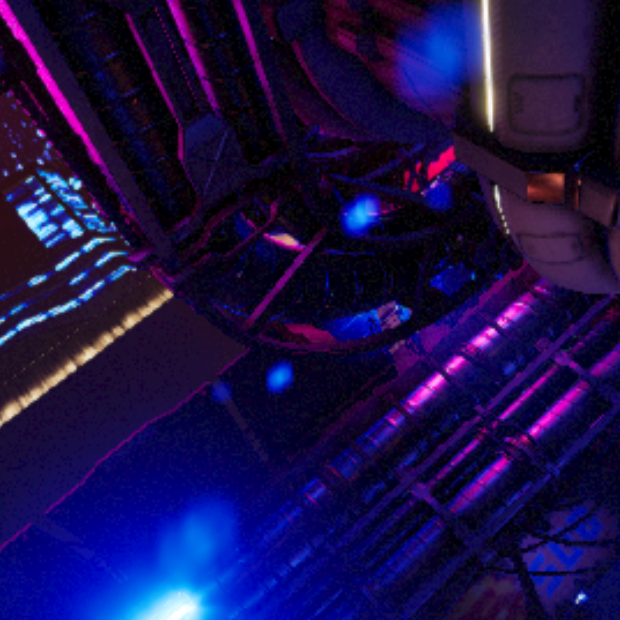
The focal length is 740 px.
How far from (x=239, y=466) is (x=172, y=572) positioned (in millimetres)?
2960

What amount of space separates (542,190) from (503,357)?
1368cm

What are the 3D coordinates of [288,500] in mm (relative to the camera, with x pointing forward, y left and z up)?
(18722, 551, -4823)

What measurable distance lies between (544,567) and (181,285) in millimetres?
24577

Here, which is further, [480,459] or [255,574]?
[480,459]

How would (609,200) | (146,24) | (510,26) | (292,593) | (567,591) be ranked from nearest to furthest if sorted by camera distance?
(510,26), (609,200), (146,24), (292,593), (567,591)

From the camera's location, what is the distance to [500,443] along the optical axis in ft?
60.9

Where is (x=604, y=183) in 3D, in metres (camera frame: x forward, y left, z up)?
(5.94, -2.37, 1.01)

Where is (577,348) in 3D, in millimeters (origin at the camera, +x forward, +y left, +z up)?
(20004, -7240, -1035)

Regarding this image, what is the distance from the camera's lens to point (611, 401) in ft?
58.5

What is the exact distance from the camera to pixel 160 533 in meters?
17.5

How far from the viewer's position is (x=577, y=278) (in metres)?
8.04

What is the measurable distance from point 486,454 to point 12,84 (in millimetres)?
14440

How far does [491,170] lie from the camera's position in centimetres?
668

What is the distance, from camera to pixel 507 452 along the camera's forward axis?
1770cm

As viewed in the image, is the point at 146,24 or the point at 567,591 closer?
the point at 146,24

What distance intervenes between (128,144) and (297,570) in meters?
12.4

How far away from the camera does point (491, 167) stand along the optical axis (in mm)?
6654

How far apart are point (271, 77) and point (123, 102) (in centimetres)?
175

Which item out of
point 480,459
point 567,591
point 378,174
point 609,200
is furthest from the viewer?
point 567,591

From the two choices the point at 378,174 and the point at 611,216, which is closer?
the point at 611,216

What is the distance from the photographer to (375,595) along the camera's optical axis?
54.5 feet

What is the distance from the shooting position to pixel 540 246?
7390 mm
